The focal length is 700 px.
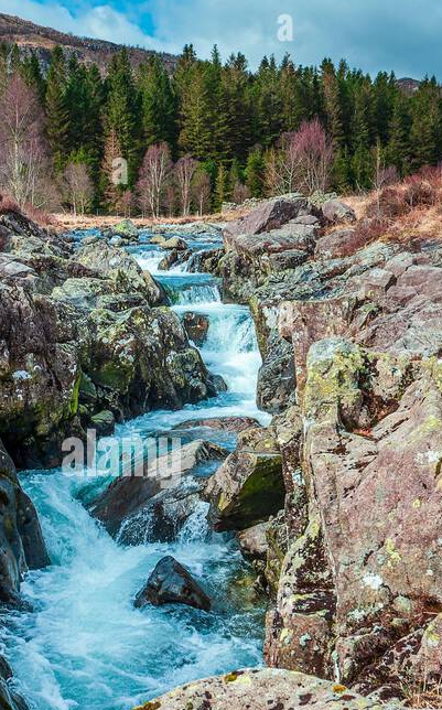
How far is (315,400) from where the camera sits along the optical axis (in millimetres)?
10168

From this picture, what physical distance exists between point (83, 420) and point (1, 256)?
35.2 feet

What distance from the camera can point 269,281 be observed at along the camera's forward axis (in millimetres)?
38968

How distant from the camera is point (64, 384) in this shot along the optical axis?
66.7 feet

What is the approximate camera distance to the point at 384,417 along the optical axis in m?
9.84

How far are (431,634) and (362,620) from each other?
1236mm

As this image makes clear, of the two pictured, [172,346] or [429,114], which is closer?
[172,346]

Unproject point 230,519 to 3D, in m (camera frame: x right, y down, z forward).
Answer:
(0.25, 3.71, 15.62)

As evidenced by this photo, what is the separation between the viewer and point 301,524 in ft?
36.2

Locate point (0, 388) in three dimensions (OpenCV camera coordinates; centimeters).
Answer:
(-602, 88, 1882)

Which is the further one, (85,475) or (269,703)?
(85,475)

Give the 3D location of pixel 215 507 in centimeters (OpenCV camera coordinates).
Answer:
(-10, 350, 1592)

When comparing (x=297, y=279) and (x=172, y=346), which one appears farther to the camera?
(x=297, y=279)

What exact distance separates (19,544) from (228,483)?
4872 millimetres

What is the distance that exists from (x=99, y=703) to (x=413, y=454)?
23.4 ft

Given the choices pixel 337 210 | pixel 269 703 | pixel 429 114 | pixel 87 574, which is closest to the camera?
pixel 269 703

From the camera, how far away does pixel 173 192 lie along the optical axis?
276ft

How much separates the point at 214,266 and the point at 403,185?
1298cm

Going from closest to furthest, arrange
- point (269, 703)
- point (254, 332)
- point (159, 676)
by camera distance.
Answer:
point (269, 703)
point (159, 676)
point (254, 332)

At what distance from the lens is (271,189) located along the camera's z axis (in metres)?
83.0

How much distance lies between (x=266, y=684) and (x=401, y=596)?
9.69ft

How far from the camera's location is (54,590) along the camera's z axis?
46.7 feet

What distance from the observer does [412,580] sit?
7.05m
